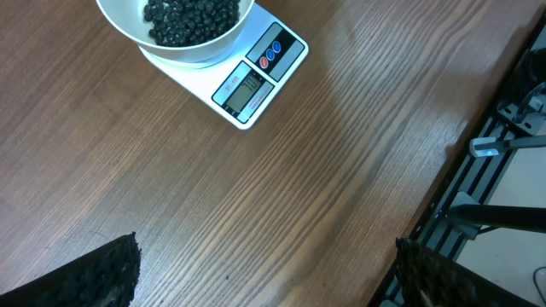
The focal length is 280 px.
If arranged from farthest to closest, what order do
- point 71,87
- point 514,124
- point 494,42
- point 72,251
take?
point 494,42 > point 514,124 > point 71,87 > point 72,251

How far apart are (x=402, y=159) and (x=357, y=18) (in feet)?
0.721

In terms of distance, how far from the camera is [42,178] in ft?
1.109

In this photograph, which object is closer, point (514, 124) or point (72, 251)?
point (72, 251)

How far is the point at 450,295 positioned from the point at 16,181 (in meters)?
0.447

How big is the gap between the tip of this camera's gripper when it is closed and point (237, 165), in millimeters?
273

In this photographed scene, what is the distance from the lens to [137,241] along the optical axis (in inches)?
13.32

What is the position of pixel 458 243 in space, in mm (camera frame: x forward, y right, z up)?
(366, 246, -119)

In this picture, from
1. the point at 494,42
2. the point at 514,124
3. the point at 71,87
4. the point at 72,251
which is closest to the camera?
the point at 72,251

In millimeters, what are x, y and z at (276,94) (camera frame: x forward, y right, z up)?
(381, 4, 83)

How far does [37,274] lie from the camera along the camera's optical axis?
323mm

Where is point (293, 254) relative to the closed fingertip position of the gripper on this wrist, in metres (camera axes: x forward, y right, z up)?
(0.259, 0.025, -0.095)

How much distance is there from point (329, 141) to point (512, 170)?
27.4 centimetres

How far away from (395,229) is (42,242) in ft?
1.456

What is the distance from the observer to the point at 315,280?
0.353 meters

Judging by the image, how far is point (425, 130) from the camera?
0.396 m

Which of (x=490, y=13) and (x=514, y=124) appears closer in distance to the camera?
(x=514, y=124)

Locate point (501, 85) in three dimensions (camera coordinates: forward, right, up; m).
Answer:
(0.418, 0.346, 0.105)

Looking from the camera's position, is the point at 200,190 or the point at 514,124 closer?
the point at 200,190

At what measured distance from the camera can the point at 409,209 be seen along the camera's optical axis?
0.378m

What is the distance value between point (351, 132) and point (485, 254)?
249 mm

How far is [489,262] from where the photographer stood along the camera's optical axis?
0.376 metres

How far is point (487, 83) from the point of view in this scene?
1.370 ft

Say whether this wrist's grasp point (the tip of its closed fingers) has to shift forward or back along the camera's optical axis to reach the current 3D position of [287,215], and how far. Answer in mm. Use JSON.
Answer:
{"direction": "forward", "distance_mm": 265}

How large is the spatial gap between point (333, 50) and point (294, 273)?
0.311 meters

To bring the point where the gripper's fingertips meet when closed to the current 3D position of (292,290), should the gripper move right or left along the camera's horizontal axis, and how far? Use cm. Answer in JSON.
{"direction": "right", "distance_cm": 2.4}

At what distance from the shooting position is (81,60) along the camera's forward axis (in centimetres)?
36.3
